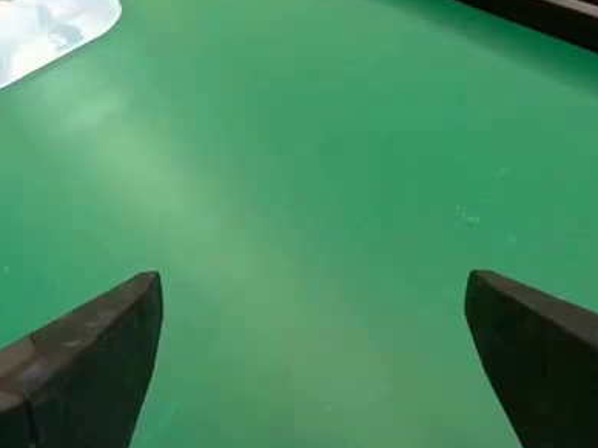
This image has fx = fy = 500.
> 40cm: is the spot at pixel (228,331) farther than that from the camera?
No.
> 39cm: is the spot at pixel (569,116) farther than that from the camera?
No.
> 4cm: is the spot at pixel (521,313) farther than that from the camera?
Yes.
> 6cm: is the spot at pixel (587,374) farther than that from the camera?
Yes.
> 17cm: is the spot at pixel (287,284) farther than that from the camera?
Yes.
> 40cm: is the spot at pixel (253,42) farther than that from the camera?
No.
